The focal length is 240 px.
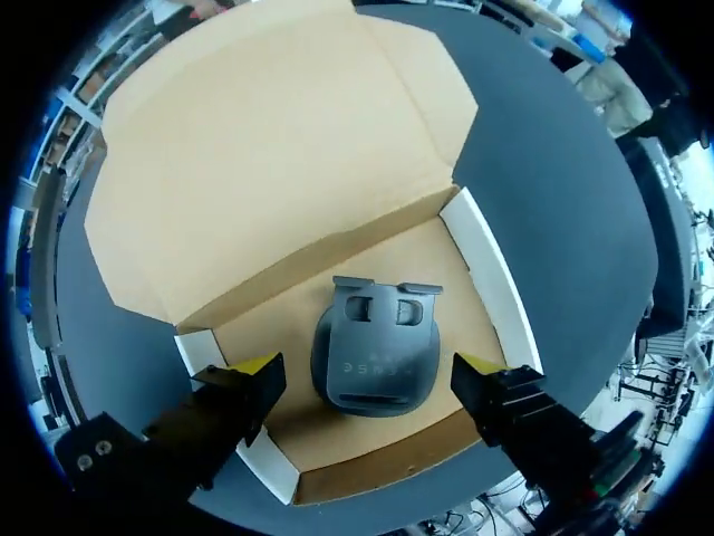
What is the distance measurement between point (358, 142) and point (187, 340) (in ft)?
0.52

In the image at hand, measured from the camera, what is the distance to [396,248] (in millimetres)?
159

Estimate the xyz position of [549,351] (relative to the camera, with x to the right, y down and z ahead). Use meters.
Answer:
(0.164, 0.068, 0.157)

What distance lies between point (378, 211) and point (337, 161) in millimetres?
34

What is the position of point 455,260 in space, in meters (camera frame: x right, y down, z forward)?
(0.063, -0.011, 0.159)

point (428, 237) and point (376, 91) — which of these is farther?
point (428, 237)

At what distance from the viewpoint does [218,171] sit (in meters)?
0.09

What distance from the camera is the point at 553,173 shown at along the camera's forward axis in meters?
0.17

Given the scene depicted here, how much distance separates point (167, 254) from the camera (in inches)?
3.79

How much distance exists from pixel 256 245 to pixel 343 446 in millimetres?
155

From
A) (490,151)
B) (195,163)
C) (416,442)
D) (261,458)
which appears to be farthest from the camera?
(490,151)

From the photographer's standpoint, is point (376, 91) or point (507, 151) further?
point (507, 151)

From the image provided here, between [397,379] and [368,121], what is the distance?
146mm

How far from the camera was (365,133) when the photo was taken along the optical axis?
4.13 inches

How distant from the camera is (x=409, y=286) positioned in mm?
126

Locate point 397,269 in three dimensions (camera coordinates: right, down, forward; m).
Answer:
(0.020, -0.004, 0.158)

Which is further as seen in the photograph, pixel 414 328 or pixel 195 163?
pixel 414 328

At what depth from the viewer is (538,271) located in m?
0.16

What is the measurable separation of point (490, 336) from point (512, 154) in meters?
0.17

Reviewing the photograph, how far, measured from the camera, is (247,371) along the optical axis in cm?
8.1

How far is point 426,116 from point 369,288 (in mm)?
107

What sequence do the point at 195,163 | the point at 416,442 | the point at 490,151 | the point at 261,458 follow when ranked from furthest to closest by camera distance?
the point at 490,151 > the point at 416,442 > the point at 261,458 > the point at 195,163

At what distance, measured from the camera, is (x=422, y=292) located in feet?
0.42
